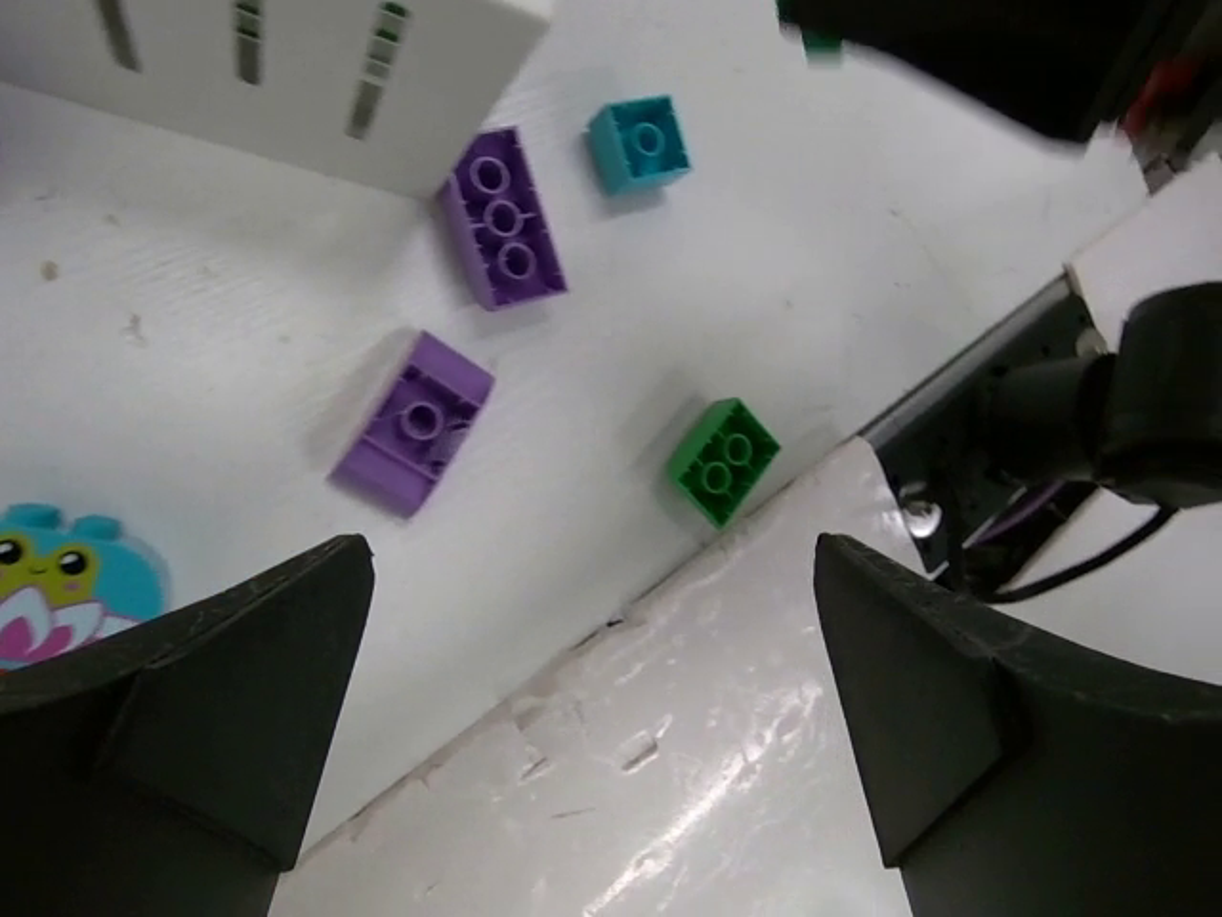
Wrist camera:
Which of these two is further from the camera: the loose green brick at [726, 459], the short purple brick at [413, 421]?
The loose green brick.
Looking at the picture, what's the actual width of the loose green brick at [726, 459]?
5 cm.
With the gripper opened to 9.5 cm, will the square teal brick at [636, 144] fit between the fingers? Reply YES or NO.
YES.
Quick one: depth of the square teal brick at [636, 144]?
30 cm.
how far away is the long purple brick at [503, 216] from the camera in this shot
28 cm.
